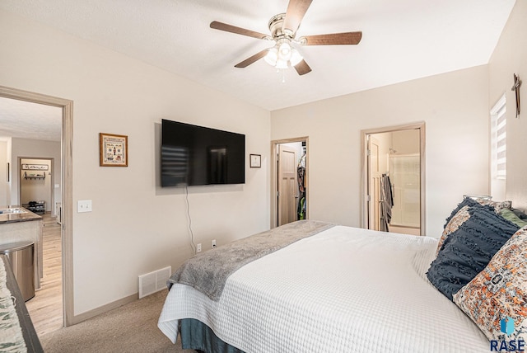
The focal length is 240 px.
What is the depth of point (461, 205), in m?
1.798
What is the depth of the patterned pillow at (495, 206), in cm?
152.1
